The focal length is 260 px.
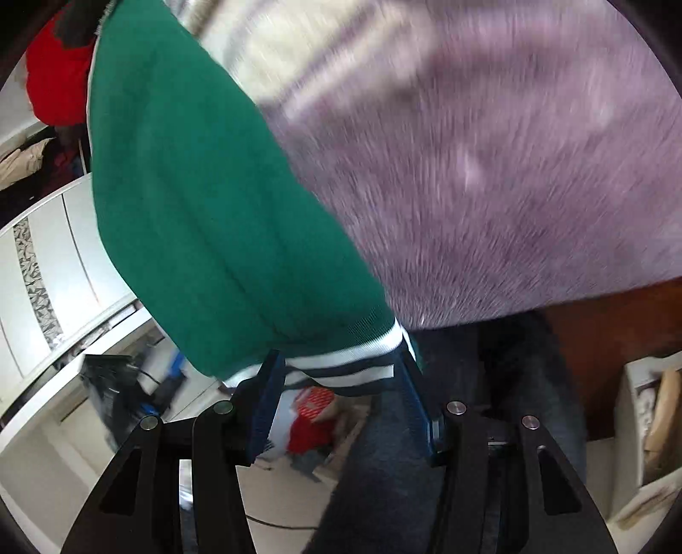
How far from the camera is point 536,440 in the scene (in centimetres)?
5.4

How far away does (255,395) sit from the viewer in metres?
0.09

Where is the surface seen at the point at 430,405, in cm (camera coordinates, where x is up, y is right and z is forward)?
(-4.2, 3.2, 8.2)

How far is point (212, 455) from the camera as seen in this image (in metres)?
0.06

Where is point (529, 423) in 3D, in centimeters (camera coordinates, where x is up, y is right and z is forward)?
(-4.6, 6.5, 6.3)

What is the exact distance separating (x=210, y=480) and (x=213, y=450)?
0.01m

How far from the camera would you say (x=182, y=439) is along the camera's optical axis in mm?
64

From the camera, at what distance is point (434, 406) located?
0.08 meters

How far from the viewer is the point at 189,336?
15.9 centimetres

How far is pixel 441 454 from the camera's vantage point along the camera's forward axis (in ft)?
0.22

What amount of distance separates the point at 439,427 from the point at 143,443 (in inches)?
3.83

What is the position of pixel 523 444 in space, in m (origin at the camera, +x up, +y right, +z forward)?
(-0.048, 0.057, 0.055)

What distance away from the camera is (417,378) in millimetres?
98

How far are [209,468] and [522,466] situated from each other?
0.285 feet

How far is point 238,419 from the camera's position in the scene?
76 mm
